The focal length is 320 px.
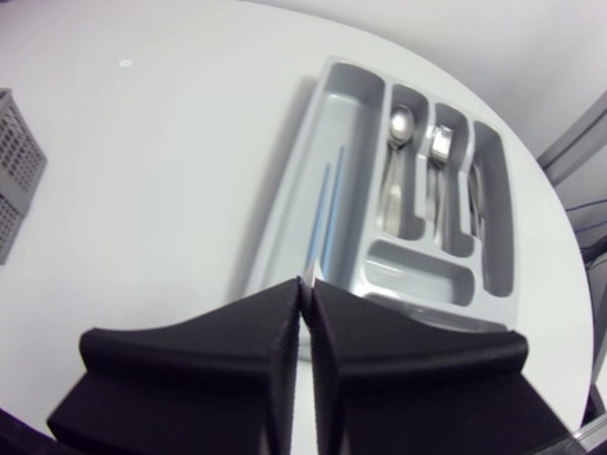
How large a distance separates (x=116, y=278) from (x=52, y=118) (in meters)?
0.259

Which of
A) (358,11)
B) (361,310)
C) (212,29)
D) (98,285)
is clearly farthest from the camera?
(358,11)

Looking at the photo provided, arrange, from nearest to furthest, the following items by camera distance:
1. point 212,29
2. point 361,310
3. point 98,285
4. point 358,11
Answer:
1. point 361,310
2. point 98,285
3. point 212,29
4. point 358,11

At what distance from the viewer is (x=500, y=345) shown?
38 millimetres

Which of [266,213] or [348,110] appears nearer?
[266,213]

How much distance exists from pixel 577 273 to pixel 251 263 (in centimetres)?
52.8

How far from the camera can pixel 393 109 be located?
398 mm

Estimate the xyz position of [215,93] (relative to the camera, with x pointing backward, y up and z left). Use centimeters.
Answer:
(-37.9, 17.4, 11.8)

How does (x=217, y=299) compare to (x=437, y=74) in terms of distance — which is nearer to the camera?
(x=217, y=299)

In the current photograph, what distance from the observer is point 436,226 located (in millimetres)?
357

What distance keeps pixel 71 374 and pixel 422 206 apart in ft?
1.328

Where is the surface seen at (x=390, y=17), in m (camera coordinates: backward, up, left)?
(-0.512, 0.415, -0.173)

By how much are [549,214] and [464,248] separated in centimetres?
27.4

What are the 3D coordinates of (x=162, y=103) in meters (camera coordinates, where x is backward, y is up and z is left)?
(-0.356, 0.156, 0.183)

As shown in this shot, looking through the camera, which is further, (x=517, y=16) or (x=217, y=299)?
(x=517, y=16)

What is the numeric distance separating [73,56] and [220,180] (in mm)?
377

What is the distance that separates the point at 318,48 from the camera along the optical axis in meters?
0.470

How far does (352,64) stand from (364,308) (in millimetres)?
385

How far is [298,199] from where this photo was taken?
336 mm

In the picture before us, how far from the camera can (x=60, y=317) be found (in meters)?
0.230

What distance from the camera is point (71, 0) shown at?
1.429 ft

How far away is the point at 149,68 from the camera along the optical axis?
37.9 centimetres

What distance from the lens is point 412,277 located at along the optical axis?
312 millimetres
